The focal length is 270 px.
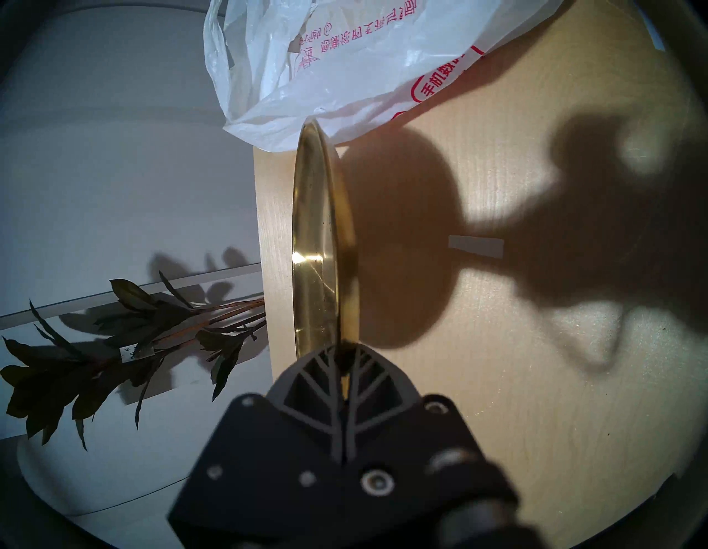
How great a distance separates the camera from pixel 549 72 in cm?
14.3

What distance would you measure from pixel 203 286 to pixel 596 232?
58.95 inches

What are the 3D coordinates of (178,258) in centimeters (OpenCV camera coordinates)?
(-90.1, -7.8, 133.5)

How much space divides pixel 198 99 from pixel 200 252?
30.96 inches

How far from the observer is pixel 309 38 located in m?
0.275

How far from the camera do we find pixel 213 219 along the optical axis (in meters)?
1.426

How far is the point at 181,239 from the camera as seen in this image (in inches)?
52.31

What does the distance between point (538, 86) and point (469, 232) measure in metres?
0.115

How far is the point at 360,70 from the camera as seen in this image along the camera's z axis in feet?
0.538

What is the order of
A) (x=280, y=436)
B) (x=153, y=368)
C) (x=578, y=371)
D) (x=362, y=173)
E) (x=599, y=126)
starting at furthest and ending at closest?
1. (x=153, y=368)
2. (x=362, y=173)
3. (x=578, y=371)
4. (x=599, y=126)
5. (x=280, y=436)

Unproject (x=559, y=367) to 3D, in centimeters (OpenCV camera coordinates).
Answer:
(15.5, 6.9, 17.8)

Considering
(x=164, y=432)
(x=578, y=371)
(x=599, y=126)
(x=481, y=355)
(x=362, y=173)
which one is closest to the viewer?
(x=599, y=126)

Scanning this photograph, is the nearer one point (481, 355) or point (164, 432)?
point (481, 355)

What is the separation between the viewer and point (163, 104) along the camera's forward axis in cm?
108.9

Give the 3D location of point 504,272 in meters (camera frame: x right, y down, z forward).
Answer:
(0.117, -0.001, 0.196)

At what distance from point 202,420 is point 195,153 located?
1.474 m

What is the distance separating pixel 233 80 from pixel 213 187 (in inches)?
50.19

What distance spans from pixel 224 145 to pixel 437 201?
59.39 inches

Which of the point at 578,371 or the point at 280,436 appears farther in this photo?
the point at 578,371

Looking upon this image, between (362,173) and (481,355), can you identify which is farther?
(362,173)

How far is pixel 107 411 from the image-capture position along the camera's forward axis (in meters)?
1.005

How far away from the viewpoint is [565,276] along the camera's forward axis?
16.7 centimetres

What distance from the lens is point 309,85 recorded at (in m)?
0.198
